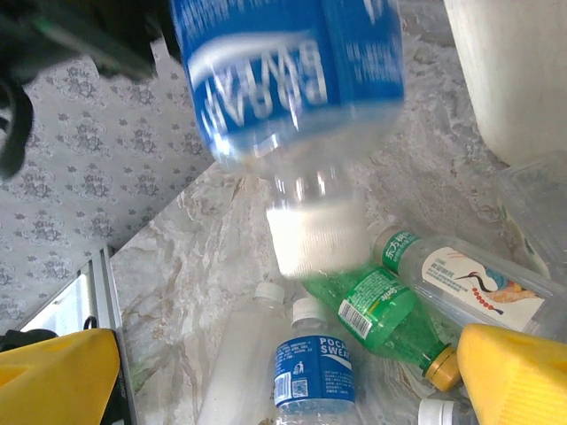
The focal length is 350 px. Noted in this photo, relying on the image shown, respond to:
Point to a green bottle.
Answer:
[376, 310]

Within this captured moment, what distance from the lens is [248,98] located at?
87mm

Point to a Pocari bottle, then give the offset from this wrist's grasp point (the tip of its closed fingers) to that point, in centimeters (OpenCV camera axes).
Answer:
[314, 373], offset (2.2, 8.4, 16.3)

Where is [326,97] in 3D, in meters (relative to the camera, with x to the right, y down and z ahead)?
(0.010, -0.028, 0.084)

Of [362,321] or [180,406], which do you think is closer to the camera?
[362,321]

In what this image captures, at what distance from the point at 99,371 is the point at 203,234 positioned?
17.69 inches

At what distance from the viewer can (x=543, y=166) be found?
26.5cm

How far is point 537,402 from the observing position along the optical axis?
66 mm

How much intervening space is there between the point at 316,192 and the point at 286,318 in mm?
291

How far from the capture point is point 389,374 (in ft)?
0.941

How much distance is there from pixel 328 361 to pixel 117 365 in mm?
199

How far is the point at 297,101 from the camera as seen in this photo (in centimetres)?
8.5

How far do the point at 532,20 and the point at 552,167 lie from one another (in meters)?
0.119

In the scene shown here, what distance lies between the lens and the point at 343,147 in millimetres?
97

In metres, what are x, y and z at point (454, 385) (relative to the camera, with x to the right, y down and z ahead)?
(0.122, 0.124, 0.246)

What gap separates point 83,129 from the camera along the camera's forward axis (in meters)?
0.550

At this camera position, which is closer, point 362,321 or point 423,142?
point 362,321

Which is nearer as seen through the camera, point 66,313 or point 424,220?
point 424,220

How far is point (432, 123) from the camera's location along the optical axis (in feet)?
1.379
